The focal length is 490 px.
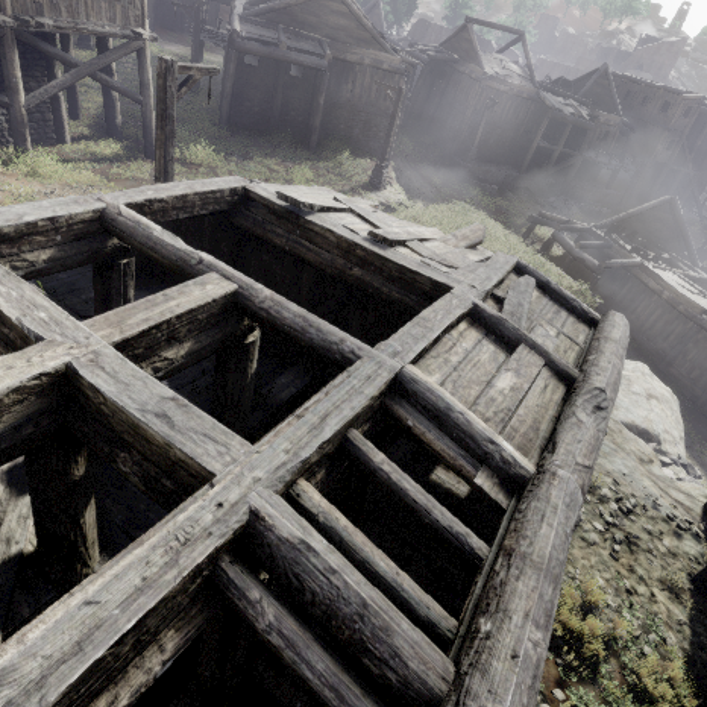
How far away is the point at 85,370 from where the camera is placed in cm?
429

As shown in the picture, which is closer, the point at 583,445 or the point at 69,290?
the point at 583,445

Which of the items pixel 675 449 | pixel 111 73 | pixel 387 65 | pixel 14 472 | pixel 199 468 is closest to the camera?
pixel 199 468

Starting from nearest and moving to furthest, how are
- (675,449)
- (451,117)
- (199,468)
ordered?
(199,468)
(675,449)
(451,117)

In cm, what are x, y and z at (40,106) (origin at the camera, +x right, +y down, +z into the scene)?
(-1123, -896, 1762)

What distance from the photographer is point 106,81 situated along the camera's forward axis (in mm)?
16941

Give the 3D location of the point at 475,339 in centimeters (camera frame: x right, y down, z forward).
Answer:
(168, -22, 651)

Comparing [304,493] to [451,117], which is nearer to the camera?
[304,493]

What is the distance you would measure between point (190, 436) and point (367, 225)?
5715mm

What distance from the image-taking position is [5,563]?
232 inches

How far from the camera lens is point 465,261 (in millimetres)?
8413

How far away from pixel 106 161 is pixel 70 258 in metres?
14.5

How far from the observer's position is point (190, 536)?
3368mm

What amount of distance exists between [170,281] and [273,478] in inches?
318

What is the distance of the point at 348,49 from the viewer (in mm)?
25200

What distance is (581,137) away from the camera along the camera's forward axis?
1489 inches

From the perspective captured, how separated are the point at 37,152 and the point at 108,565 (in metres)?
19.2

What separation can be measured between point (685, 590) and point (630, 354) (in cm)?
1785

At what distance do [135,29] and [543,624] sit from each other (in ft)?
67.8

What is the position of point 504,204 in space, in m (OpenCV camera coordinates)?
(11.02, -10.95, 33.72)

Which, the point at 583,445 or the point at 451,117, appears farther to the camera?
the point at 451,117

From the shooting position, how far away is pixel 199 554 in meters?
3.30

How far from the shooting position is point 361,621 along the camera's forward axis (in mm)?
3394
